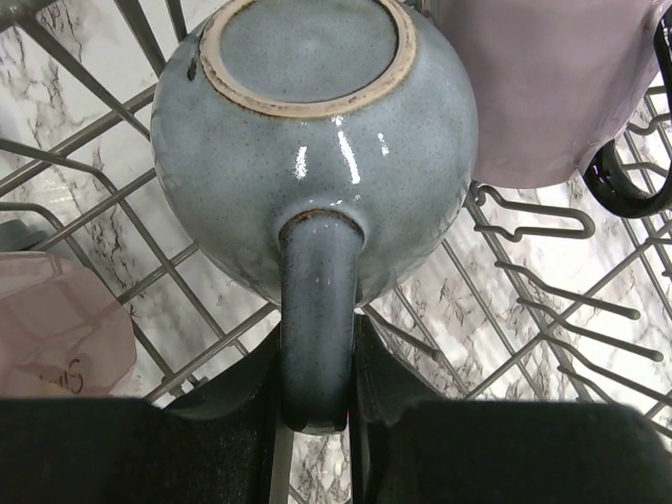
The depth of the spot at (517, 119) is 13 cm.
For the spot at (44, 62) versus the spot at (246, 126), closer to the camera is the spot at (246, 126).
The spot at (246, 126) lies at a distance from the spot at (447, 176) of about 5 cm.
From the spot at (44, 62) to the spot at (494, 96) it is 22 cm.
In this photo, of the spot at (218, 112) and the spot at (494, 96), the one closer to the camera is the spot at (218, 112).
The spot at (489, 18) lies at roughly 11 cm from the camera.
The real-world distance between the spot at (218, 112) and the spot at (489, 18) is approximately 8 cm.
